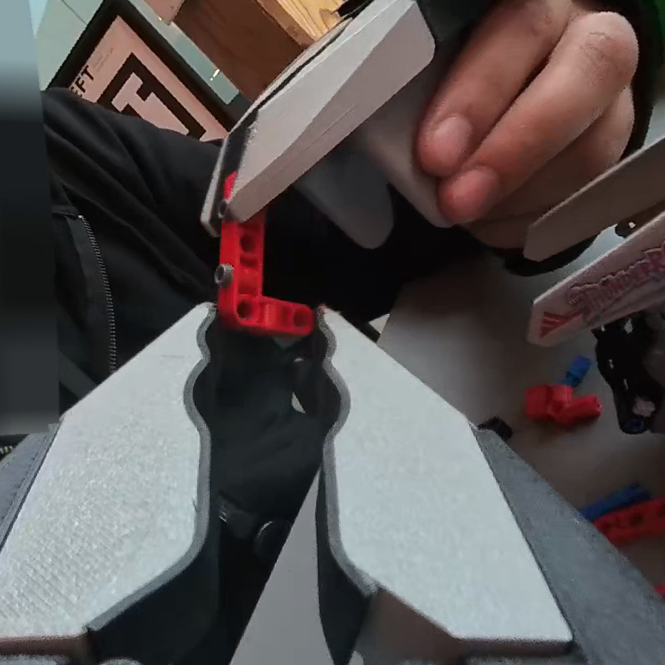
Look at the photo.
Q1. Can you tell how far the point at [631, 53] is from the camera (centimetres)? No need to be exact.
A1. Close to 17 cm.

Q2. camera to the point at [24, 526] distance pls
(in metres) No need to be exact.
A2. About 0.07 m from the camera.

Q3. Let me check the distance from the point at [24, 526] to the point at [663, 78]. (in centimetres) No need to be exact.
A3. Around 38 cm.

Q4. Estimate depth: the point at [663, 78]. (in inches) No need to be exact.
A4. Looks like 13 in.

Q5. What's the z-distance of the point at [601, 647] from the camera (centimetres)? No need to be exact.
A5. That's 7 cm.

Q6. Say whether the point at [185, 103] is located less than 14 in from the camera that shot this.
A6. no

